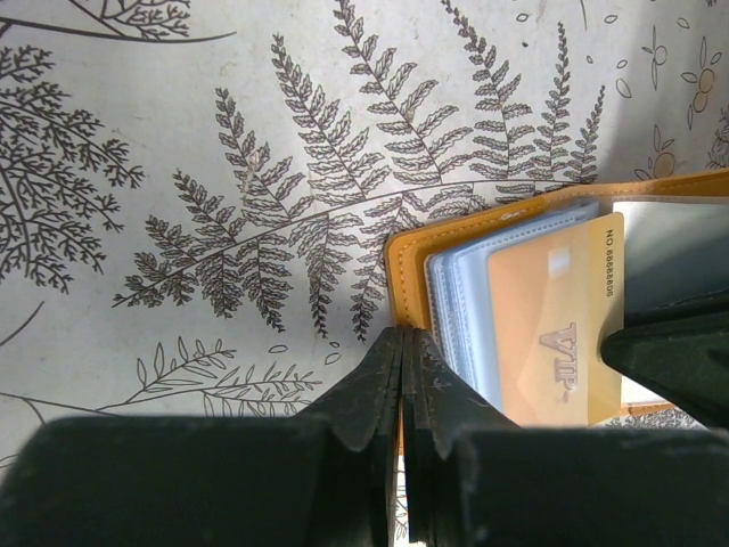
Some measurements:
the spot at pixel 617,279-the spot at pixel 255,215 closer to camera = spot at pixel 255,215
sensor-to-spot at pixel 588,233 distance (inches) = 6.1
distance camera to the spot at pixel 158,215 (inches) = 4.6
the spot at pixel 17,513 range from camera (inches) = 1.2
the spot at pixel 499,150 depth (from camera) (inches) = 5.8
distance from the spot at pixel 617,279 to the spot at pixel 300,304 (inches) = 4.3
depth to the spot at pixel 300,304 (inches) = 5.3
